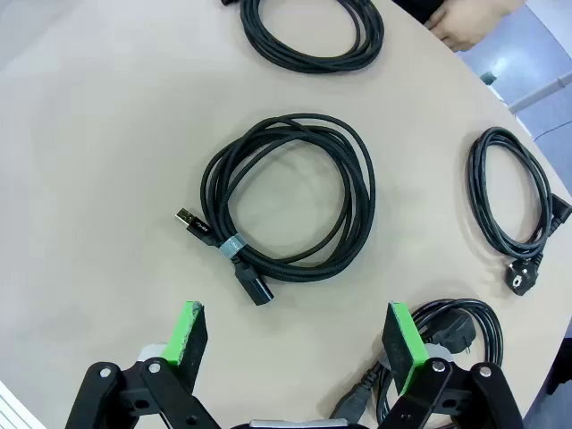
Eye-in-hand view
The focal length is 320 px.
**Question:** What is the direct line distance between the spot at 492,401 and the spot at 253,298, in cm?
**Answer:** 18.7 cm

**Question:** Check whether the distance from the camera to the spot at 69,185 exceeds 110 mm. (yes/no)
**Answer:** yes

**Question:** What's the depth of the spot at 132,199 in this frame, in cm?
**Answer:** 24.1 cm

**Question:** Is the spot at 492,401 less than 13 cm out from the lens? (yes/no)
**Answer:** yes

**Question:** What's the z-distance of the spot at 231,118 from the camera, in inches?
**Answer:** 10.3 in

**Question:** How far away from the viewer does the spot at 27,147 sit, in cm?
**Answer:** 22.6 cm

